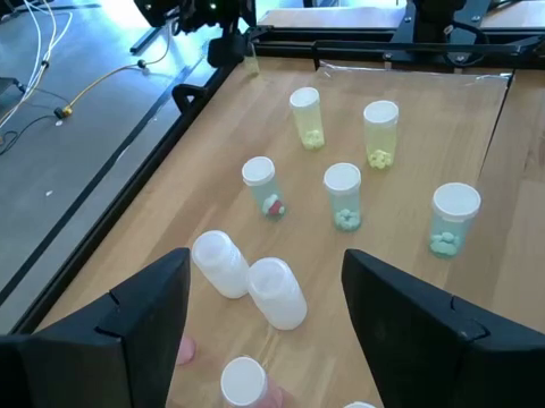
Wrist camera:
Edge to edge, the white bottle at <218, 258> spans 3.1 cm.
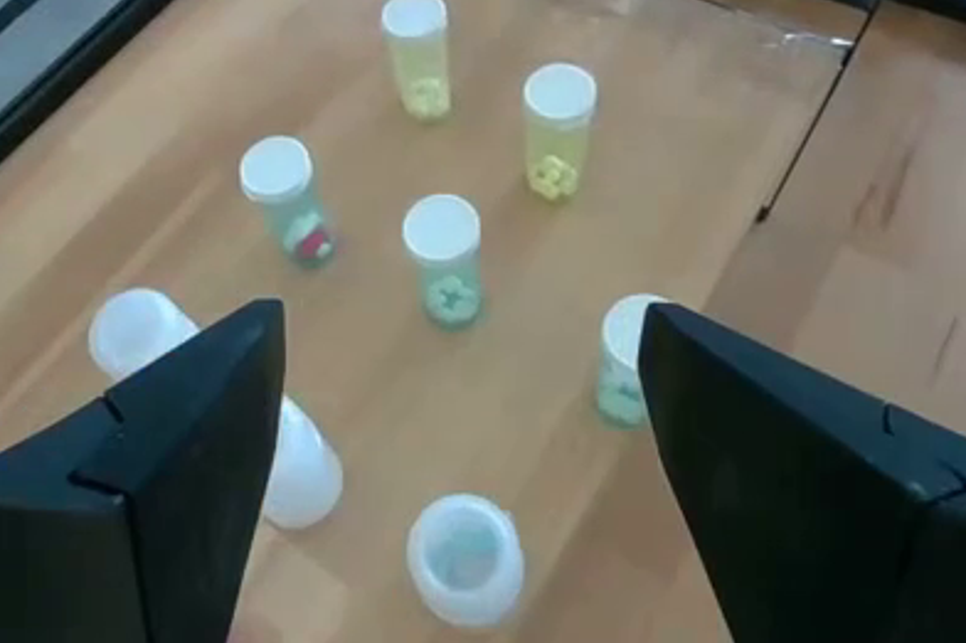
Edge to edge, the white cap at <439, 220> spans 2.6 cm.
